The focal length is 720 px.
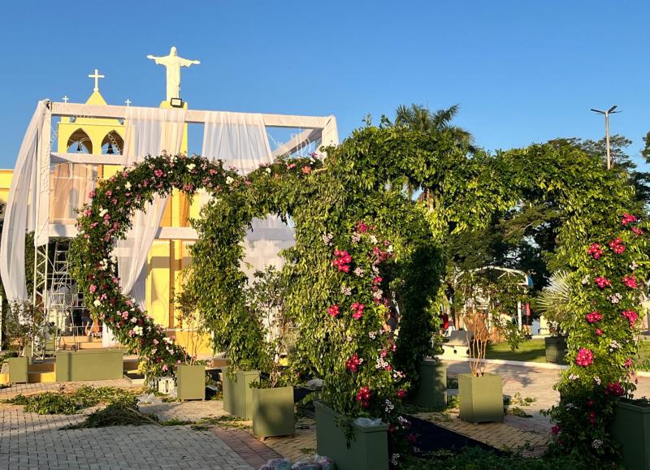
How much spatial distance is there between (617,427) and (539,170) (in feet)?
8.82

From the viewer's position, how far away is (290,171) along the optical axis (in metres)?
13.6

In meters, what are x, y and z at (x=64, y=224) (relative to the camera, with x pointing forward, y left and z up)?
(18.58, 6.75, 0.27)

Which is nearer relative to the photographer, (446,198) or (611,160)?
(446,198)

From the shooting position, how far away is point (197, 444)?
902 cm

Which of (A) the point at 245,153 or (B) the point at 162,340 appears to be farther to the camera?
(A) the point at 245,153

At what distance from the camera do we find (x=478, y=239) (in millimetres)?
33719

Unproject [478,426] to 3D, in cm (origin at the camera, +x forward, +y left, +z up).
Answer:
(1005, -216, -269)

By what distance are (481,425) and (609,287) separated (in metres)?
3.65

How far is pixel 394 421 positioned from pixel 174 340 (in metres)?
8.78

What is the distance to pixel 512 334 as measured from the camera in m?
11.2

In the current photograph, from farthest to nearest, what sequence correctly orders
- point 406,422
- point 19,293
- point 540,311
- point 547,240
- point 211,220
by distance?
point 547,240
point 540,311
point 19,293
point 211,220
point 406,422

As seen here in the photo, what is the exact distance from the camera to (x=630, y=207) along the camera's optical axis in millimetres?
7629

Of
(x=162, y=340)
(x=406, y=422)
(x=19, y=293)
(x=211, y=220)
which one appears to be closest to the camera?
(x=406, y=422)

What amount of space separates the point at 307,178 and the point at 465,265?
26.3 metres

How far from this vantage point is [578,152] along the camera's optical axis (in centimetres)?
757

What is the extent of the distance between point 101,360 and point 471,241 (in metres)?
21.1

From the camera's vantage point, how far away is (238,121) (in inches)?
748

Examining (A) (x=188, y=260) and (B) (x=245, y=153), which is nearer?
(B) (x=245, y=153)

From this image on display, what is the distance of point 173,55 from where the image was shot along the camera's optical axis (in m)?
22.1

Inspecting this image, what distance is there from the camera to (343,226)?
687 centimetres

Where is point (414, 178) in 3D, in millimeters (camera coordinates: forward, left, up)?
(7508, -941, 596)

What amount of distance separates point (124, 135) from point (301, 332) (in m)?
12.6
